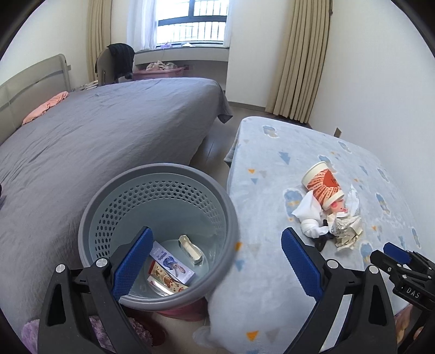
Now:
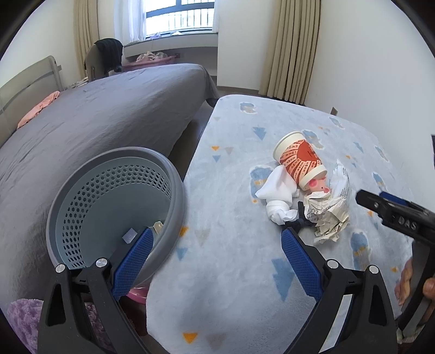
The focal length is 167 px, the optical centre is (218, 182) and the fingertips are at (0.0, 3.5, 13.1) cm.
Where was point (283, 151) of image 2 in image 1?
[312, 178]
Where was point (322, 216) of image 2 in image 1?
[344, 230]
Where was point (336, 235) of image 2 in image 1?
[353, 245]
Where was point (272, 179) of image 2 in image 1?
[305, 201]
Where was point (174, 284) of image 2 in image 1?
[236, 292]
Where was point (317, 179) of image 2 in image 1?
[337, 201]
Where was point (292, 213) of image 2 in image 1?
[324, 229]
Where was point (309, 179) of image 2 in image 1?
[331, 201]
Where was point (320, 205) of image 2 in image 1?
[342, 222]
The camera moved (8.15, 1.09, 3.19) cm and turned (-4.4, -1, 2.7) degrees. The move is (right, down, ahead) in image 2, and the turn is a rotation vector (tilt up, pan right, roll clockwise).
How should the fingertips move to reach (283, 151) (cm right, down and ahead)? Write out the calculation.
In image 1: (312, 178)
Lens distortion: too large to triangulate
Depth ≈ 25.1 cm
Right of the camera ≈ 10.5 cm
Down from the camera ≈ -5.0 cm
Offset = (right, down, depth) − fingertips = (10.5, -5.0, 25.1) − (0.0, 3.5, 13.1) = (10.5, -8.5, 12.0) cm
Is that point where the fingertips would close? no
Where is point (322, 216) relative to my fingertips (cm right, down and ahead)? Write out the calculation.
In image 1: (344, 230)
Lens distortion: too large to triangulate
Depth ≈ 16.3 cm
Right of the camera ≈ 12.0 cm
Down from the camera ≈ 3.9 cm
Offset = (right, down, depth) − fingertips = (12.0, 3.9, 16.3) − (0.0, 3.5, 13.1) = (12.0, 0.4, 3.2) cm
Is that point where the fingertips would close? no
